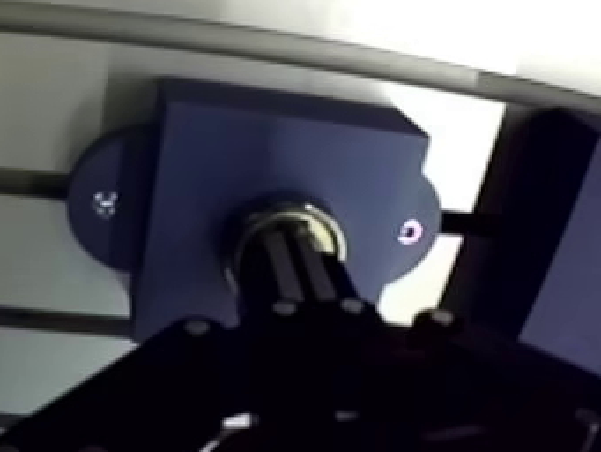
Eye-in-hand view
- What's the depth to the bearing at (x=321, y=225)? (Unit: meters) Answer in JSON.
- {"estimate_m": 0.181}
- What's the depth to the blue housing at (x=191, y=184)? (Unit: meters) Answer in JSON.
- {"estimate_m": 0.175}
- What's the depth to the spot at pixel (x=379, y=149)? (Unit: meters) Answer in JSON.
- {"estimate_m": 0.185}
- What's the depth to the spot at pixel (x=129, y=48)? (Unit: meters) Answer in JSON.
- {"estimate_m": 0.178}
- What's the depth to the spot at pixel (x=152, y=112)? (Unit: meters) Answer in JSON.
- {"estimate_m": 0.189}
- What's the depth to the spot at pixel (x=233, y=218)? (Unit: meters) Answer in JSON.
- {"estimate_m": 0.181}
